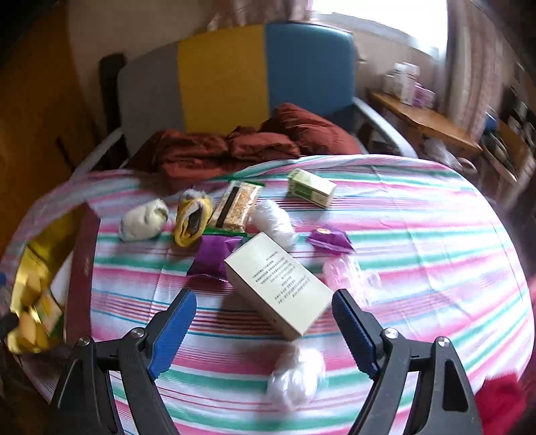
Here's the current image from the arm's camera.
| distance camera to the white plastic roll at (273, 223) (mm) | 251 |
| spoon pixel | no spoon in this image |
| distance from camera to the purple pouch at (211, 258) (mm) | 229 |
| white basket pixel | white basket not found |
